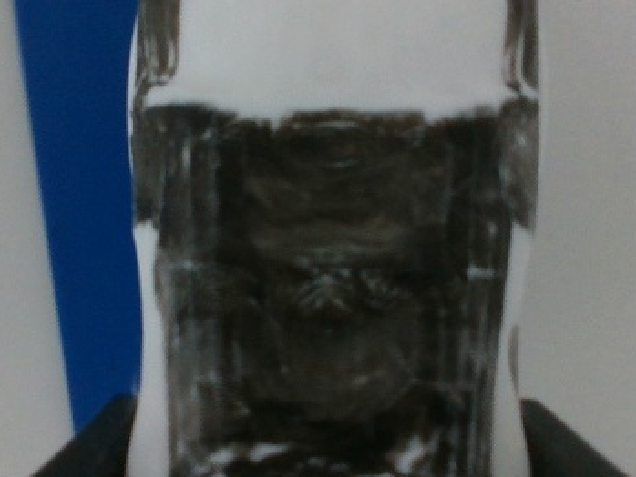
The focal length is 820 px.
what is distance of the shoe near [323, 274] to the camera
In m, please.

0.079 m.

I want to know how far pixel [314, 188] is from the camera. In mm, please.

79 mm.

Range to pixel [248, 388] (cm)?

7.8 cm.

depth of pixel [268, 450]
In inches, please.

3.1 in.

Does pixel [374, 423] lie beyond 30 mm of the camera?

Yes.

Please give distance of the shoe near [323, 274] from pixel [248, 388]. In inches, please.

0.5 in.

